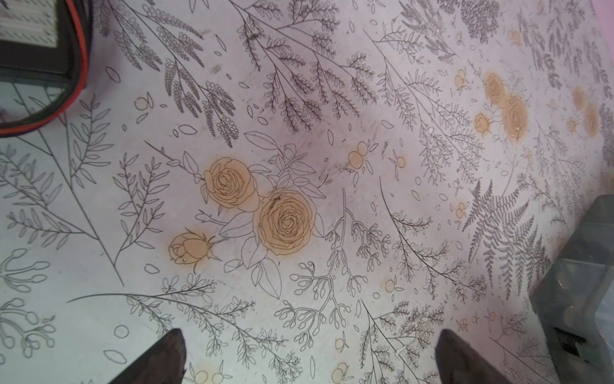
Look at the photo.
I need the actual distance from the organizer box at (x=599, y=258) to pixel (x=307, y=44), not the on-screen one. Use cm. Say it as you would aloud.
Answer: Thirty-five centimetres.
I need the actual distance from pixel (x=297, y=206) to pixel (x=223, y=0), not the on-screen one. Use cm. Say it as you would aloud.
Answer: Twelve centimetres.
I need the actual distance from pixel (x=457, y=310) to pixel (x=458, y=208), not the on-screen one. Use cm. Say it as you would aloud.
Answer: Nine centimetres.
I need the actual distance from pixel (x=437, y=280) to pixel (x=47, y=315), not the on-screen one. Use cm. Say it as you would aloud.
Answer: Twenty-five centimetres.
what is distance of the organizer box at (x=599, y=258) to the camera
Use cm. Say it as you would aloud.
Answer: Twenty-six centimetres.
